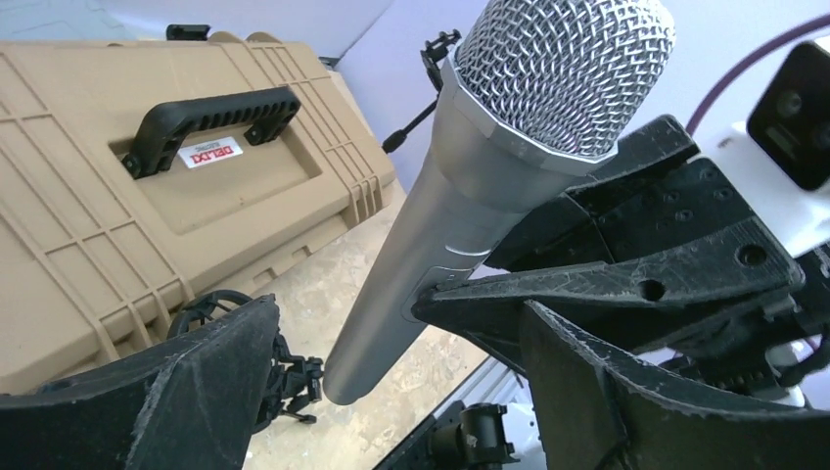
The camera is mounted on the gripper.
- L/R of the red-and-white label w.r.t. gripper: left
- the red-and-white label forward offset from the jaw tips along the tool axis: 212 mm
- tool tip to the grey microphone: 92 mm
